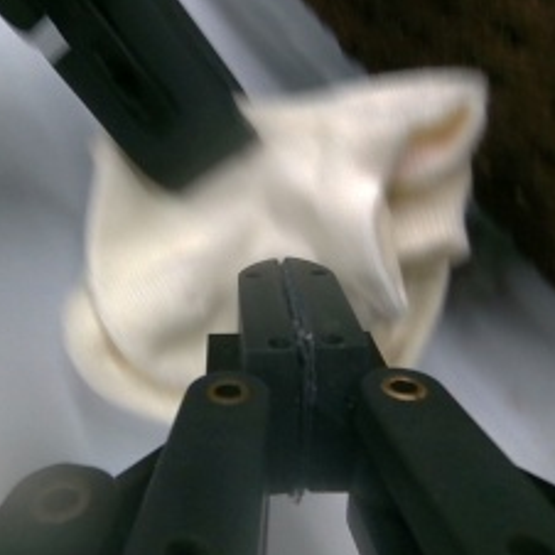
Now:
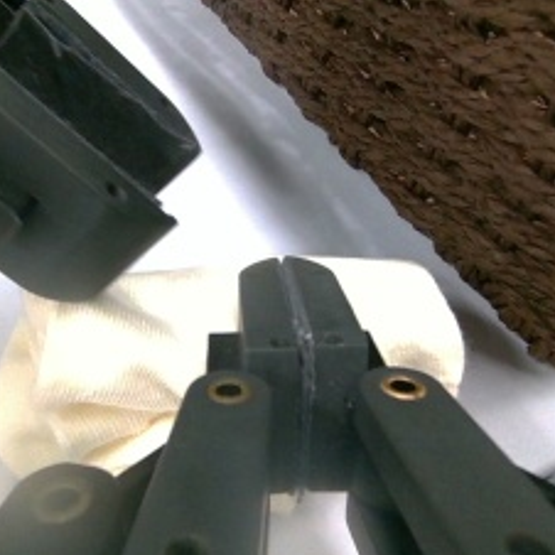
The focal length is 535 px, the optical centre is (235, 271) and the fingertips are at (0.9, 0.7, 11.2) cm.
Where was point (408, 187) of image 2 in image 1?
[499, 175]
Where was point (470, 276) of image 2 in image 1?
out of view
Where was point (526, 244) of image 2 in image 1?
out of view
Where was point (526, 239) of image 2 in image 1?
out of view
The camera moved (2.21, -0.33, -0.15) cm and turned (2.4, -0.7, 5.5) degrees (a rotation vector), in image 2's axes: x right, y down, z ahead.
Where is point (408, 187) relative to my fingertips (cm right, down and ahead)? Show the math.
Same point in image 1: (499, 175)
Lens distortion: small
With the camera's turn undone = (499, 175) rotated by (-2.4, 0.7, -5.5) degrees = (496, 172)
Disparity in x = 496 - 408 = 88 px
Pixels from centre = 496 - 235 = 261 px
Depth = (focal length × move right - pixels from centre × move ahead) / disparity = (535 × 2.21 - 261 × (-0.15)) / 88 = (1182.35 - (-39.15)) / 88 = 1221.5 / 88 = 13.9 cm
Right of the camera = (x - centre x) × depth / focal length = (408 - 235) × 13.9 / 535 = 4.5 cm
Down from the camera = (y - centre y) × depth / focal length = (187 - 271) × 13.9 / 535 = -2.2 cm
Offset = (right, down, depth) - fingertips = (4.5, -2.2, 13.9) - (0.9, 0.7, 11.2) = (3.6, -2.9, 2.7) cm
Would the fingertips close on that exact spot? no
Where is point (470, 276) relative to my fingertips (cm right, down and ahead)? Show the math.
Same point in image 1: out of view, so can't triangulate
Depth by eye ≈ 13.0 cm
Right of the camera = (x - centre x) × depth / focal length = (470 - 235) × 13.0 / 535 = 5.7 cm
Down from the camera = (y - centre y) × depth / focal length = (276 - 271) × 13.0 / 535 = 0.1 cm
Offset = (right, down, depth) - fingertips = (5.7, 0.1, 13.0) - (0.9, 0.7, 11.2) = (4.8, -0.6, 1.8) cm
Would the fingertips close on that exact spot? no
